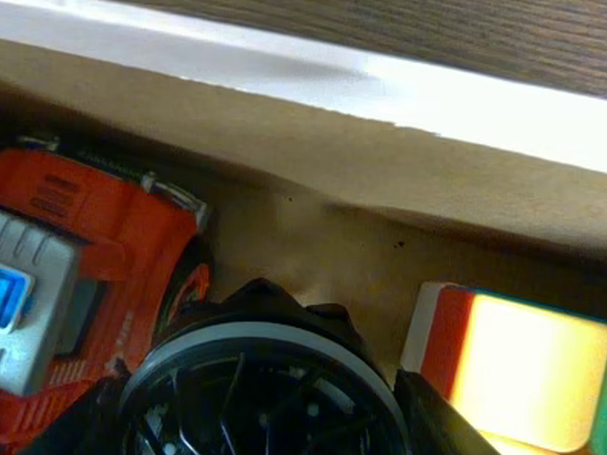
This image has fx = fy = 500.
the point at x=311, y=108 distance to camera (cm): 6
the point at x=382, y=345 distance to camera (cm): 15
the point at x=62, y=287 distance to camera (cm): 9
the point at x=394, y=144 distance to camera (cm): 7
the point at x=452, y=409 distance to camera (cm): 8
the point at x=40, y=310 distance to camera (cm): 9
